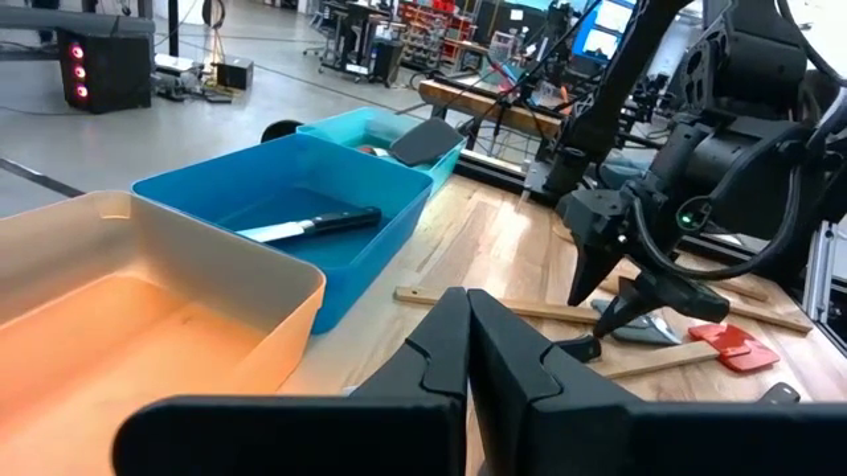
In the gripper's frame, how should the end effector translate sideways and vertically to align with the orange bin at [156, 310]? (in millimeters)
The sideways and vertical offset from the gripper's axis to the orange bin at [156, 310] is 206 mm left and 96 mm down.
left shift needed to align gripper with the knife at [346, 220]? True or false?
true
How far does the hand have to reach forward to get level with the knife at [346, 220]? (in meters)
That'd be 0.358 m.
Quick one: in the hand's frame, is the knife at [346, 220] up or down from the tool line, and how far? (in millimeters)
The TCP, moving up or down in gripper coordinates to center on the knife at [346, 220], needs to go 84 mm down.
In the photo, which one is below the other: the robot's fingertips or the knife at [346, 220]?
The robot's fingertips appear below the knife at [346, 220] in the photo.
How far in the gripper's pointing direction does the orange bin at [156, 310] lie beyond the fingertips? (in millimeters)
175 mm from the fingertips.
